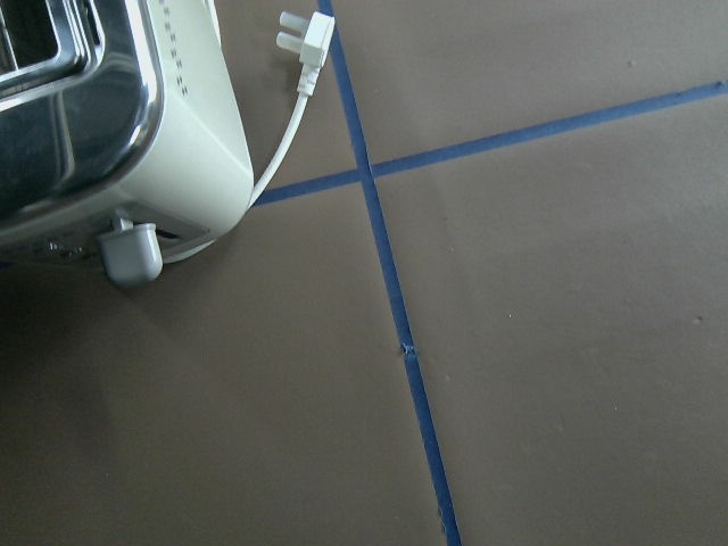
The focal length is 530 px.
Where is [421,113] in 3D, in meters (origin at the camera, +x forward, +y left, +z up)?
(0.387, -0.042, 0.119)

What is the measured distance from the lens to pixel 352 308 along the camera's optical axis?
38.5cm

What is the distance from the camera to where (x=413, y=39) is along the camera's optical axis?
390 millimetres

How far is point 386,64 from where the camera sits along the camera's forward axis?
0.390 meters

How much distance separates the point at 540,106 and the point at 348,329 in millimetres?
214

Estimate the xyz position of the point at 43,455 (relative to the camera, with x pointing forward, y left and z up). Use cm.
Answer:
(39.0, 23.7, -13.3)

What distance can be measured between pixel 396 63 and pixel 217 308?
223 mm

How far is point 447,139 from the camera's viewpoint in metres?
0.386

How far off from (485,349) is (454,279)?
0.181 ft

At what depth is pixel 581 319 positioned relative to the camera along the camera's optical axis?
37.8cm

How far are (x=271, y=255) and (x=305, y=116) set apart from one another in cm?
10.6

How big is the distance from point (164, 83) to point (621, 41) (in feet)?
1.081

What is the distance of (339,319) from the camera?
385 mm

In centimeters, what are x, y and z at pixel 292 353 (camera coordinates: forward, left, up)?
(38.5, 5.2, -5.6)

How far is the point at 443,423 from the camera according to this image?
379mm

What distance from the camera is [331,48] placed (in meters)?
0.393

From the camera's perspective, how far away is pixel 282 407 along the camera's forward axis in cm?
38.4

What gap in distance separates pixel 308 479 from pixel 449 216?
21.6 centimetres
